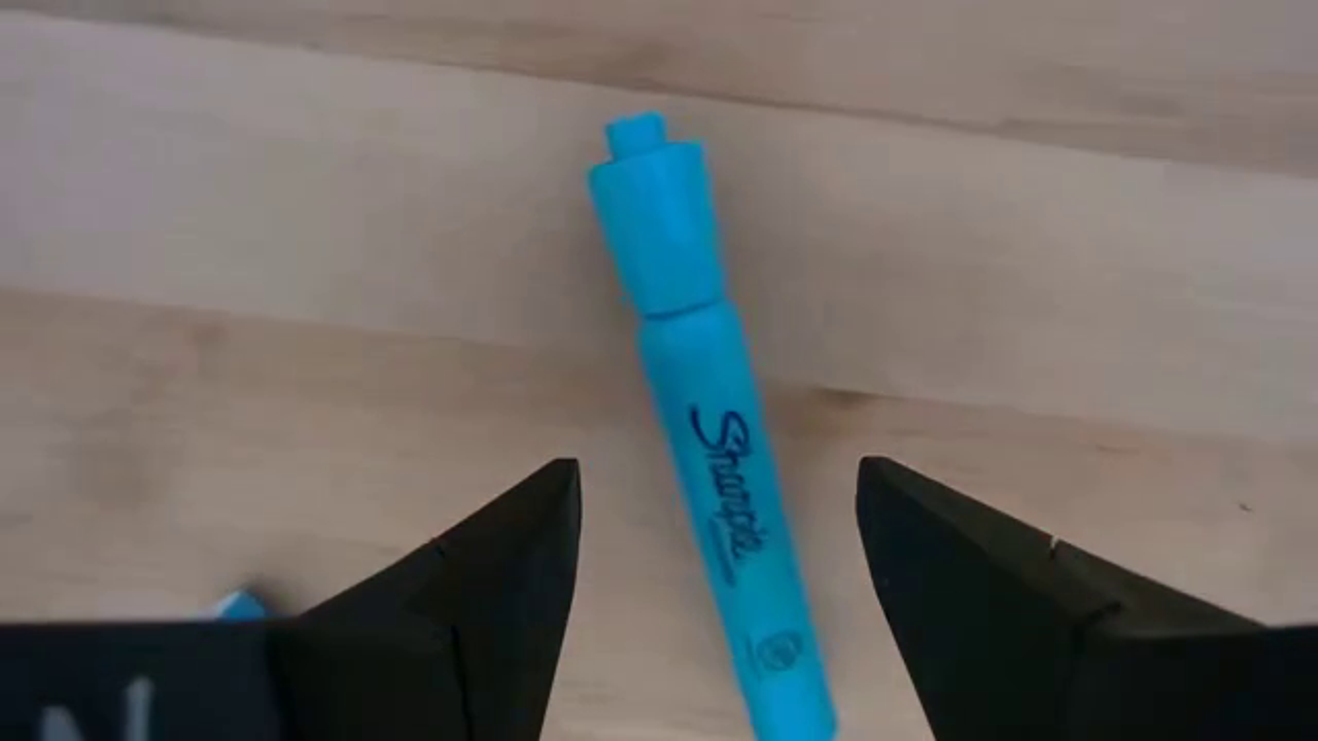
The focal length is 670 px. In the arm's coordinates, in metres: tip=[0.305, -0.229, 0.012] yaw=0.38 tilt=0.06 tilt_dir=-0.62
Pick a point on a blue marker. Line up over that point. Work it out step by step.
Blue marker: at (647, 186)
Where the gripper would land: (722, 476)
Error right in the picture ≈ -0.012 m
Error up in the picture ≈ 0.048 m
Picture right, in the arm's axes = (cos(yaw), sin(yaw)) = (cos(0.38), sin(0.38)) = (0.929, 0.371)
Picture up, in the arm's axes = (-sin(yaw), cos(yaw)) = (-0.371, 0.929)
Move = error right · picture right + error up · picture up = -0.012 · (0.929, 0.371) + 0.048 · (-0.371, 0.929) = (-0.029, 0.040) m
Goal = tip + move = (0.305, -0.229) + (-0.029, 0.040) = (0.276, -0.189) m
Distance to move = √((-0.029)² + 0.040²) = 0.049 m
Lined up before moving (within 0.02 m)? 0.049 ≥ 0.02, so no
